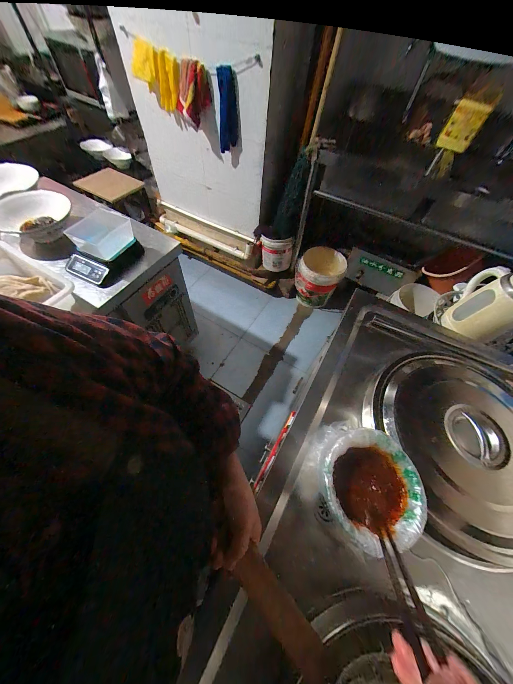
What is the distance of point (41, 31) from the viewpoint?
1.474 metres

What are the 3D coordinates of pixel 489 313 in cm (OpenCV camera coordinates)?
(68.2, -8.4, 65.9)

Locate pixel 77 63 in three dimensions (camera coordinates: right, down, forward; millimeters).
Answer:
(-1066, -1663, 1344)

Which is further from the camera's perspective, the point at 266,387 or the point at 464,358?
the point at 266,387

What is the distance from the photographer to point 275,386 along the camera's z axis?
138.2cm

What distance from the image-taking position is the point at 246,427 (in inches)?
47.93

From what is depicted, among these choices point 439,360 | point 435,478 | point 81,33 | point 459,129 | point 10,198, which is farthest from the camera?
point 81,33

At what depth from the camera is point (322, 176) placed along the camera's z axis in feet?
3.715

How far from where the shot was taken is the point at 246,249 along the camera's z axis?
1.560 meters

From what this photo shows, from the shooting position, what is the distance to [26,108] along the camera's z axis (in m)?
1.583

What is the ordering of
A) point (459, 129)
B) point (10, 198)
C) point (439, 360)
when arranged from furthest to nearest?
point (459, 129) → point (10, 198) → point (439, 360)

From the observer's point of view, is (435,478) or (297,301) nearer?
(435,478)

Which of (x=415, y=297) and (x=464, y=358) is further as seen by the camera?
(x=415, y=297)

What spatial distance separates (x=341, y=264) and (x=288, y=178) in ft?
2.128

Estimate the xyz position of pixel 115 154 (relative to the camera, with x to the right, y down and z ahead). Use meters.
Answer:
(-0.976, -1.293, 1.556)

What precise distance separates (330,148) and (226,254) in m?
0.882

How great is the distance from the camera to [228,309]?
167.9 cm

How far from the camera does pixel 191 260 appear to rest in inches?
72.74

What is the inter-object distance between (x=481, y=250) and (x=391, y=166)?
2.172 feet

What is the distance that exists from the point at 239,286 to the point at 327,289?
2.177ft

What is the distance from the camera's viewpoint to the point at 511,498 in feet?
1.391

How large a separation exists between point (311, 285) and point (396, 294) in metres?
0.541

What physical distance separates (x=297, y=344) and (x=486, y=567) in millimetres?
1192
